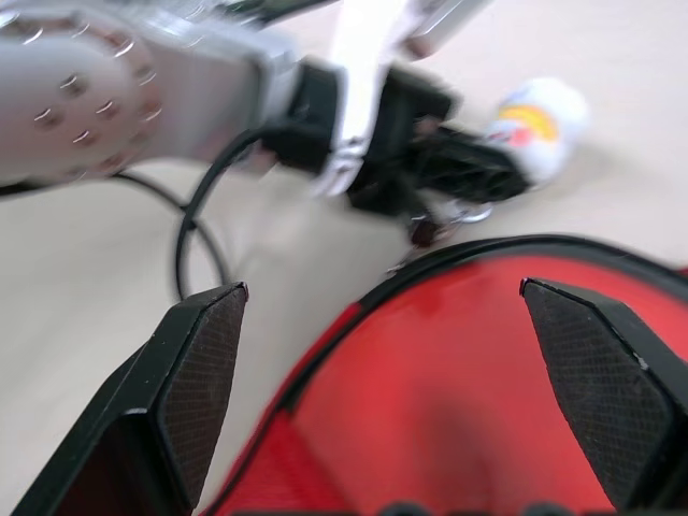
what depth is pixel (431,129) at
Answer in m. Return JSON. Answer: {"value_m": 0.199}
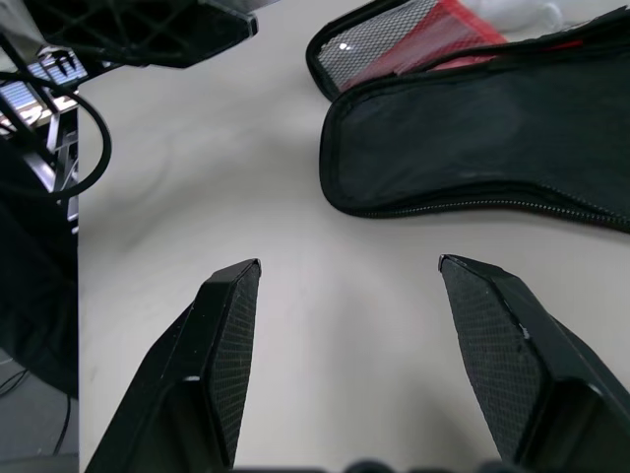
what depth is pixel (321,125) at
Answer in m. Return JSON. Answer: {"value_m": 0.274}
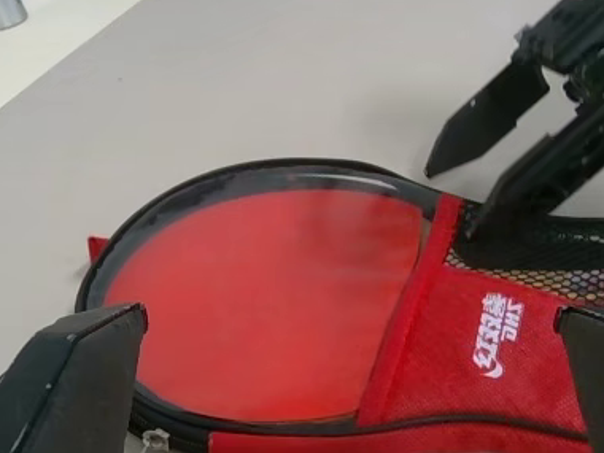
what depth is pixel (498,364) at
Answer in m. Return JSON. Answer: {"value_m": 0.233}
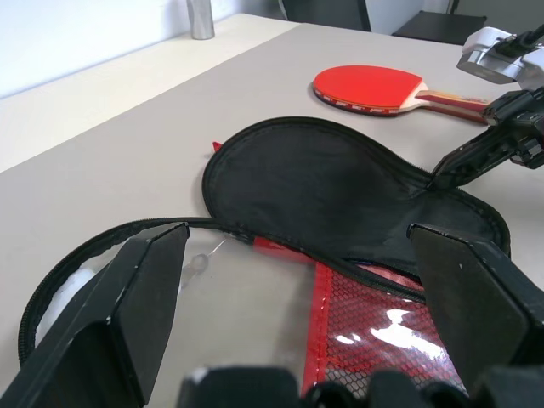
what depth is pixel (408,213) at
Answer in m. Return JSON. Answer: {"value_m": 0.281}
